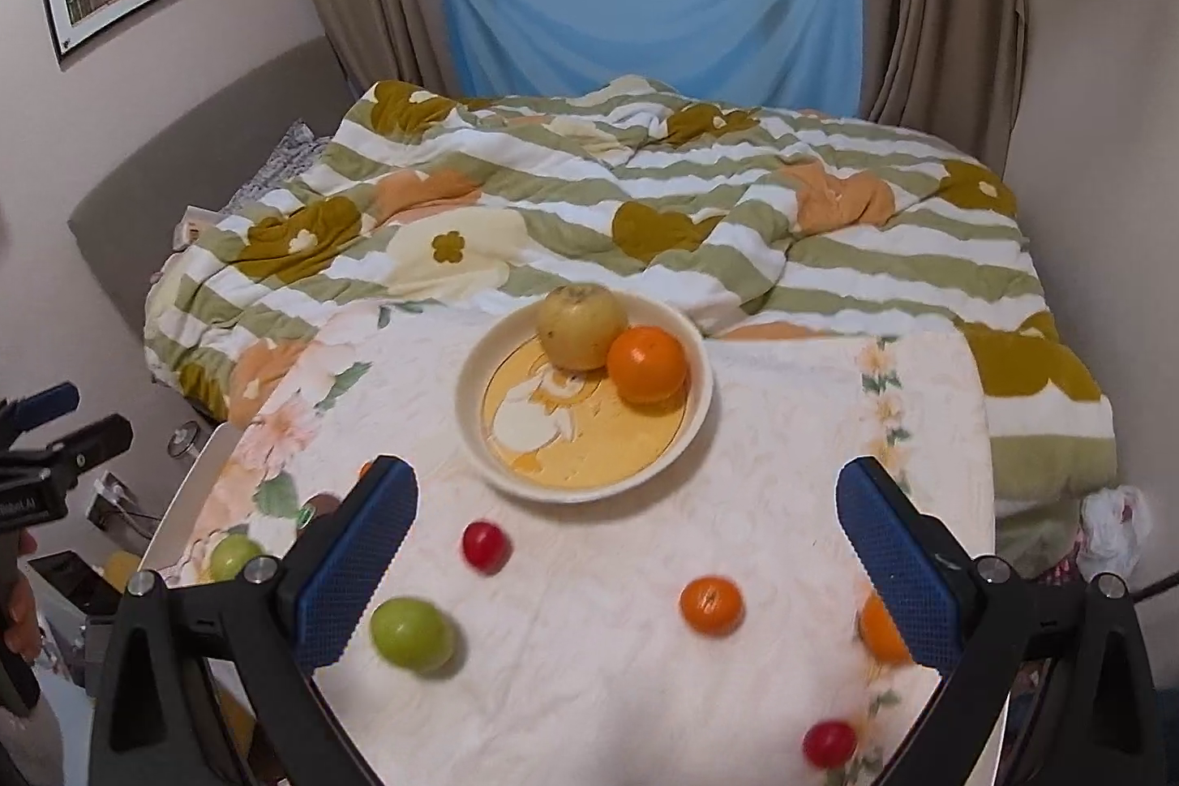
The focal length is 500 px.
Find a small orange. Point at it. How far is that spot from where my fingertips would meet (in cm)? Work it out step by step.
Where the fingertips would meet: at (629, 459), depth ≈ 12.9 cm
Small orange: at (644, 362), depth ≈ 35.3 cm
Forward = object depth - fingertip depth = 35.3 - 12.9 = 22.4 cm
Right of the fingertips ≈ 1.2 cm
Down from the fingertips ≈ -0.8 cm
Distance = sqrt(forward^2 + right^2 + down^2) = sqrt(22.4^2 + 1.2^2 + (-0.8)^2) = 22.4 cm
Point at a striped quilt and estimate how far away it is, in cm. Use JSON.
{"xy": [769, 222], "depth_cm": 76.7}
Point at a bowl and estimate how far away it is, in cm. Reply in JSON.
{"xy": [512, 395], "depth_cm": 39.7}
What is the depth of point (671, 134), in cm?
110.5
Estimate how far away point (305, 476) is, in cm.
35.9
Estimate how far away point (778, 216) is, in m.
0.778
